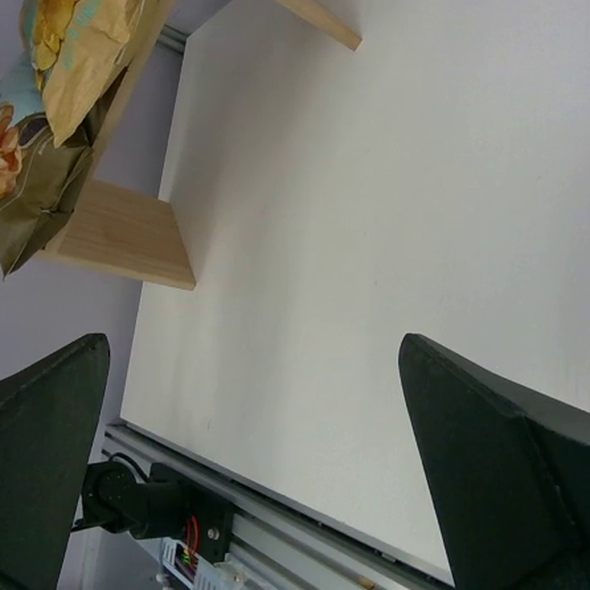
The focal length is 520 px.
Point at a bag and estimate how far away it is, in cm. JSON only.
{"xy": [31, 179], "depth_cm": 54.2}
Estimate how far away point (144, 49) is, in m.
0.495
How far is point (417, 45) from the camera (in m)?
0.492
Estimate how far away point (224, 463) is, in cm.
60.8
